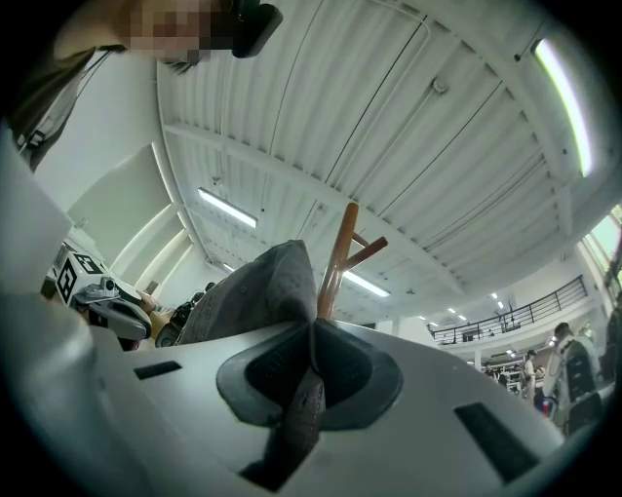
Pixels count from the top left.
(1) What's the depth to pixel (370, 285) (feet)? Roughly is fine.
Solution: Roughly 7 ft.
(2) Does pixel (406, 241) sit beyond the 3 ft mark from the camera?
Solution: Yes.
(3) Pixel (280, 238): less than 6 ft from camera?
Solution: No.
(4) Camera-to-pixel (401, 301) range (feet)? Roughly is fine.
Solution: Roughly 9 ft.
